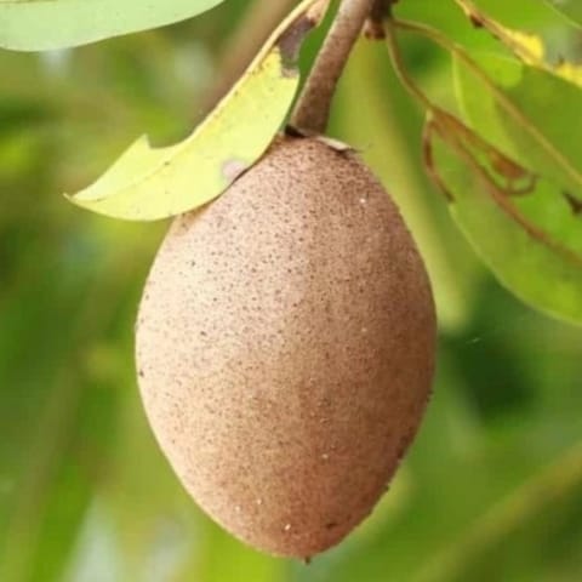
how far away is the sapota fruit at <286, 348> from the camera in this shot 18.6 inches
Distance of the surface at <375, 352> relative to the sapota fruit at <286, 348>? 0.6 inches
Roughly how far is the surface at <237, 308> from the surface at <212, 209> in the actual scene? 0.9 inches
Is the surface at <212, 209> more distant from the camera than 10 inches? Yes or no? yes
Depth estimate for the surface at <237, 308>, please. 18.7 inches
please estimate depth for the surface at <325, 486> 18.9 inches
